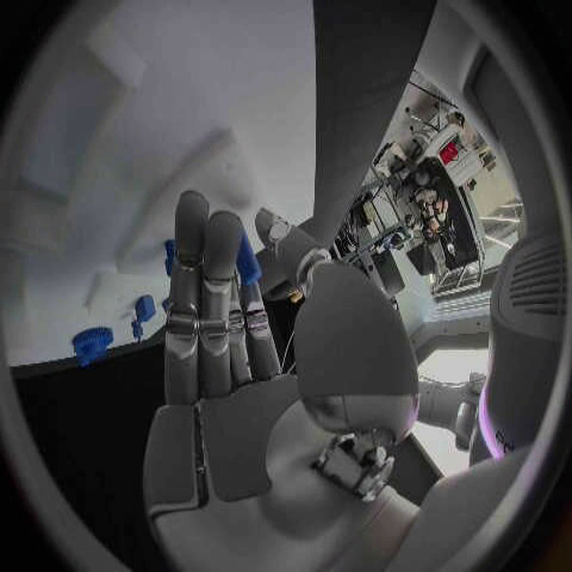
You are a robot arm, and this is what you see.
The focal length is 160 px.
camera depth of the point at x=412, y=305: 271.5 centimetres.
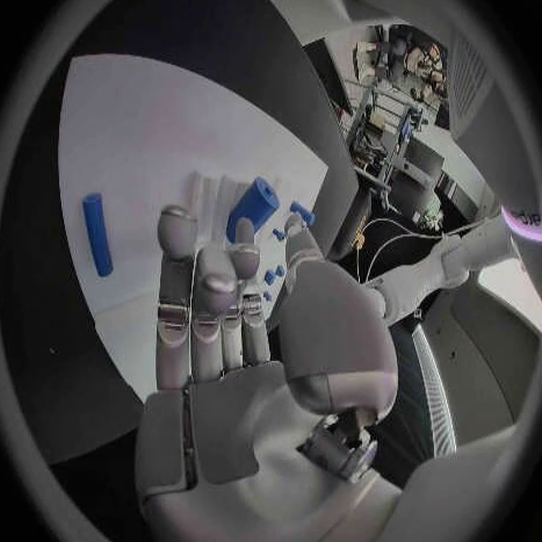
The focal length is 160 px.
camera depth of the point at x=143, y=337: 14.9 centimetres.
